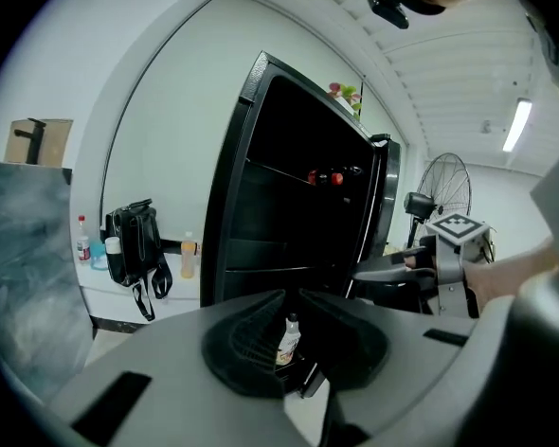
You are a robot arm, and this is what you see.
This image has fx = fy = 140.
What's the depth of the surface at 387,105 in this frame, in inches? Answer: 55.0 in
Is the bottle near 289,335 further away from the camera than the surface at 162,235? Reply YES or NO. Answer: NO
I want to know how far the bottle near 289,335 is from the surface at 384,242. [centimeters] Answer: 39.3 cm
